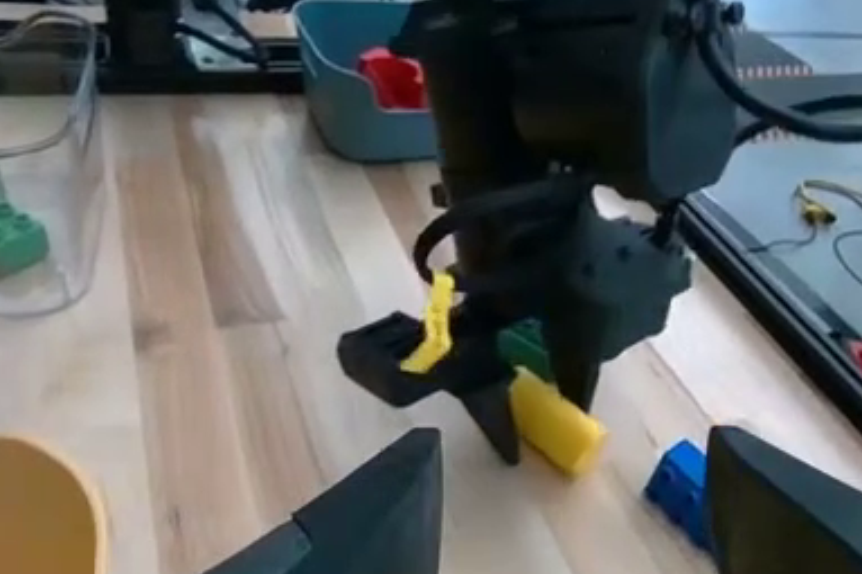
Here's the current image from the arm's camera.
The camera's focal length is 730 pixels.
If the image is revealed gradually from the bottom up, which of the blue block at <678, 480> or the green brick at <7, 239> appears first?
the blue block
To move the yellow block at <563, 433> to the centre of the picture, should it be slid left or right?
left
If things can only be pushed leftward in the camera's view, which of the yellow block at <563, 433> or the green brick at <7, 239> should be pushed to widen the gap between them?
the green brick
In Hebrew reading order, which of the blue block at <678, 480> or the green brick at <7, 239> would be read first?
the blue block
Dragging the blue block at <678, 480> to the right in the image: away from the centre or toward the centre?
away from the centre
